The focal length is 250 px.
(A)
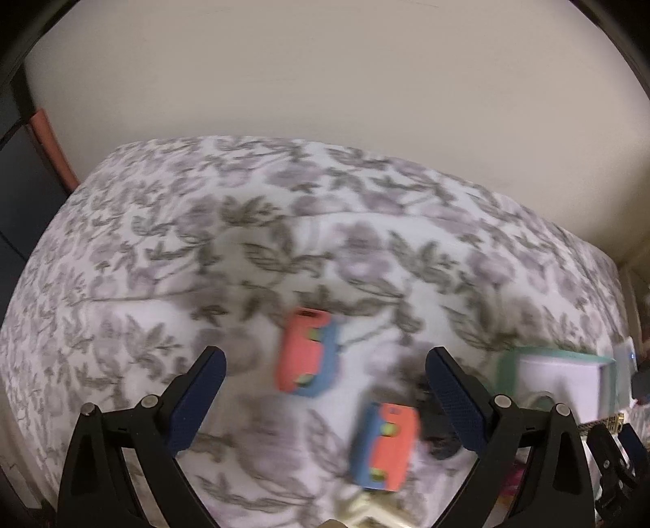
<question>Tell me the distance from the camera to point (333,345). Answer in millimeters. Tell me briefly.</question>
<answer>About 191 millimeters.</answer>
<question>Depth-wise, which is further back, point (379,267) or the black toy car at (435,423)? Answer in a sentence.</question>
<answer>My answer is point (379,267).</answer>
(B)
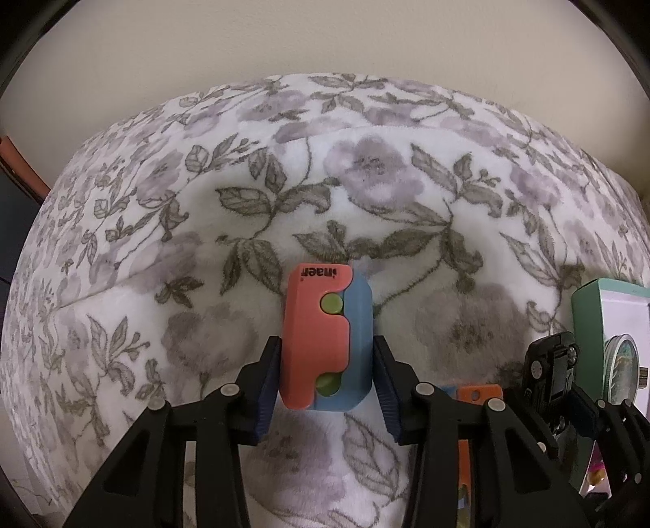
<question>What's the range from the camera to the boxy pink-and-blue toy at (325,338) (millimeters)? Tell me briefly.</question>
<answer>Approximately 109 millimeters.</answer>
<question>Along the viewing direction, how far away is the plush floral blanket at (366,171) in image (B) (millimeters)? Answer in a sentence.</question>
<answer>I'd say 164 millimeters.</answer>
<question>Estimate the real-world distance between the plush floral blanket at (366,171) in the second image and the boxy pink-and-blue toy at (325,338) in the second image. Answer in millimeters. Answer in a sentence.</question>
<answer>I'd say 120 millimeters.</answer>
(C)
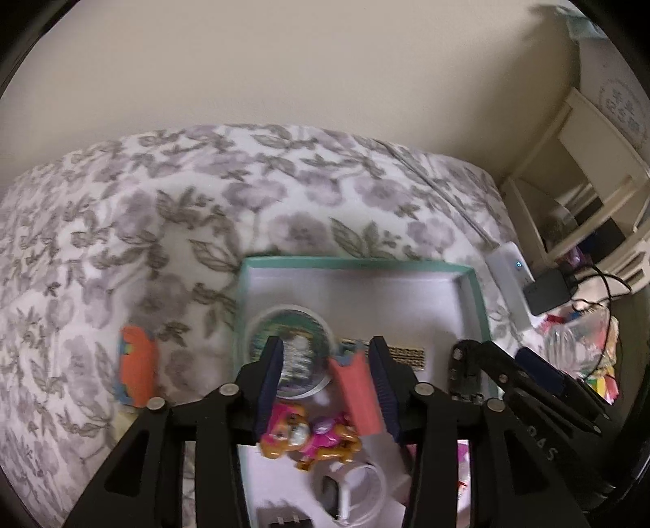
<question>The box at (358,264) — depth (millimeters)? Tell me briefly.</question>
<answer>Approximately 221 millimeters.</answer>
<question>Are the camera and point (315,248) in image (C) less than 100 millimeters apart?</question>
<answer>No.</answer>
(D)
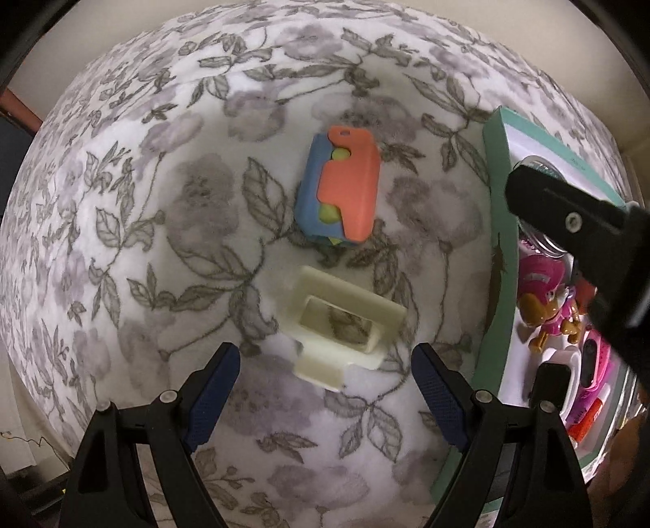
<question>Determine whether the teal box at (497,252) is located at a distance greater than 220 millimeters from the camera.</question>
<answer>No.</answer>
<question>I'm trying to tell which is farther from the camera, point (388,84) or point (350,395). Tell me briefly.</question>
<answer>point (388,84)</answer>
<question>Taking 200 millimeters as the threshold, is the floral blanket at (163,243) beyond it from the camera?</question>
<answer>No.</answer>
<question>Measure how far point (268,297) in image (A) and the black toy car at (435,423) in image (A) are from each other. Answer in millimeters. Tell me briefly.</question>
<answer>Around 181 millimeters, point to point.</answer>
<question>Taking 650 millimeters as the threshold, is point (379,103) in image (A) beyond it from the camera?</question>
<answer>No.</answer>
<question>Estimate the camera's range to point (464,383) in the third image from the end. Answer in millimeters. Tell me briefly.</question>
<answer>Looks like 112 millimeters.</answer>
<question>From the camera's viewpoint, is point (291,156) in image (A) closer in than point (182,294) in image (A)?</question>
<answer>No.</answer>
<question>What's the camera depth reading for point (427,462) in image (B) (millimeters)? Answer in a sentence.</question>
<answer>I'd say 47 millimeters.</answer>
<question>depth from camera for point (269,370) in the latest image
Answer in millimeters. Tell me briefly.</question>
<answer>Around 133 millimeters.</answer>
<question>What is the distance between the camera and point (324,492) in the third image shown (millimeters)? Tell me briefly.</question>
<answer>147 millimeters from the camera.</answer>
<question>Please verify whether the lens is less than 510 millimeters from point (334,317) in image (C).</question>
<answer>Yes.</answer>
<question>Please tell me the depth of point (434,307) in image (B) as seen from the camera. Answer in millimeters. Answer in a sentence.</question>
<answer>The camera is 129 millimeters from point (434,307) in image (B).</answer>
